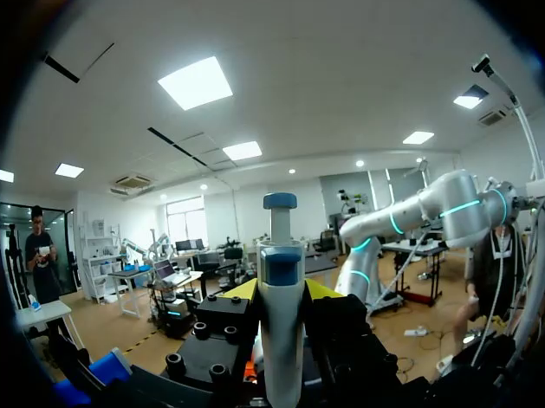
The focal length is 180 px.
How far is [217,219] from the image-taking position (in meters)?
5.34

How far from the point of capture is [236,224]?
5.29m

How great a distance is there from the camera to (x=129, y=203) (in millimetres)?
4225

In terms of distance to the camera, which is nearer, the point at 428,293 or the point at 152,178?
the point at 428,293

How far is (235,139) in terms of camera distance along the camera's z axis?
2.77m

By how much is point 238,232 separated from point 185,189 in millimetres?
1955

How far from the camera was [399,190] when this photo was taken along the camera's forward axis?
5064mm

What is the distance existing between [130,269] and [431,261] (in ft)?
18.80

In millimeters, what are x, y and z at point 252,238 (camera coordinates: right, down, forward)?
(-575, 994, 5217)

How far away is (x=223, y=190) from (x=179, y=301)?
3.67 m

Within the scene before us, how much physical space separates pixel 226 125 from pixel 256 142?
76.8cm

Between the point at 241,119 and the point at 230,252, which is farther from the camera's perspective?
the point at 230,252

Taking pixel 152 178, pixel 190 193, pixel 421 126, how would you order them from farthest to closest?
pixel 190 193
pixel 152 178
pixel 421 126

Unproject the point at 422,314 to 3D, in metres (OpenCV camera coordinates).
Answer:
(1.668, 1.218, 1.254)

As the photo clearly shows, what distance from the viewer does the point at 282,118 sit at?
7.746 feet

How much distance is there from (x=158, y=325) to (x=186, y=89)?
300.6 cm

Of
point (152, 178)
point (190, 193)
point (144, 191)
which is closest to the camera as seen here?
point (152, 178)

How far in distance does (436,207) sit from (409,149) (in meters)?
4.79

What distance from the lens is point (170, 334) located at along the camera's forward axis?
166.2cm

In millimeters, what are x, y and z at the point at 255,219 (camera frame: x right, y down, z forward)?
(-499, 449, 5293)

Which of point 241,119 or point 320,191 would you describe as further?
point 320,191

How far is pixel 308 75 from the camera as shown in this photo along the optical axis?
5.061 ft

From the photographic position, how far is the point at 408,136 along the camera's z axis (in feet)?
9.68
